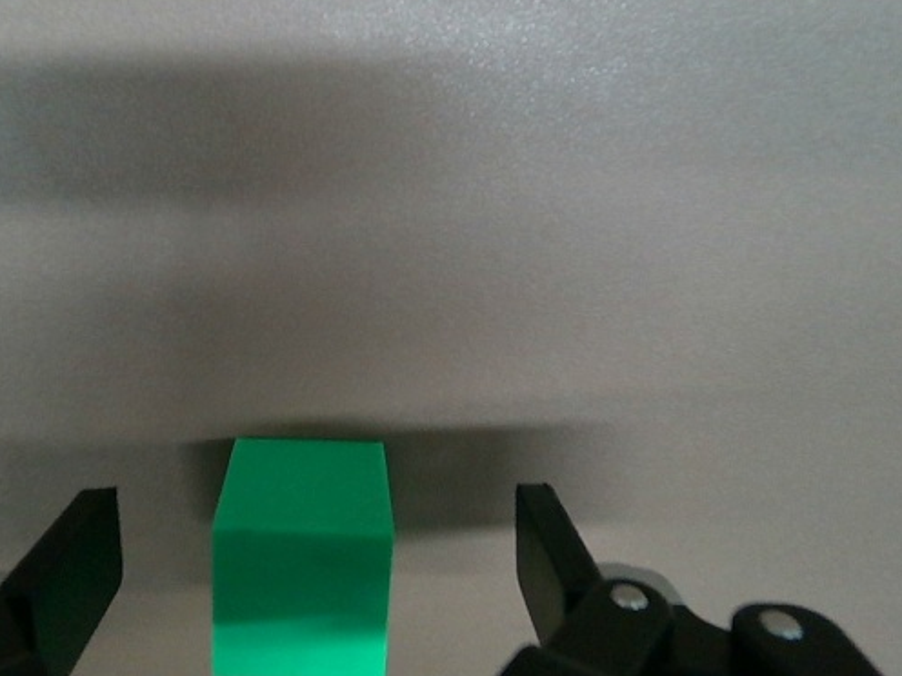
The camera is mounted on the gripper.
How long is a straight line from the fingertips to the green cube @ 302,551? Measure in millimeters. 34
